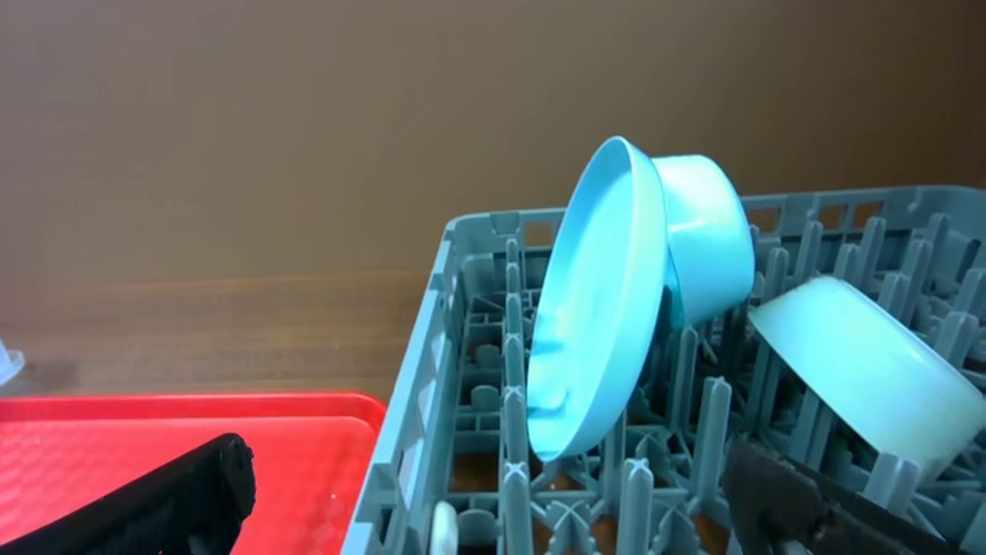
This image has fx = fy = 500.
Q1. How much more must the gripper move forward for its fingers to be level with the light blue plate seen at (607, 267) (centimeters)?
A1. 23.4 centimeters

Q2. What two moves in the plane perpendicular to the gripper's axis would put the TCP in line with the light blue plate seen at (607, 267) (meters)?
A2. right 0.078 meters, down 0.062 meters

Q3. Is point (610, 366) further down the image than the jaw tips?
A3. no

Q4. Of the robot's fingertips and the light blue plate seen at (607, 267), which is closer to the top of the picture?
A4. the light blue plate seen at (607, 267)

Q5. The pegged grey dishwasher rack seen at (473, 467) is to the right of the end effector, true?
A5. no

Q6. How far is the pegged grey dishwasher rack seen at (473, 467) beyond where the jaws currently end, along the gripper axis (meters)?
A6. 0.179 meters

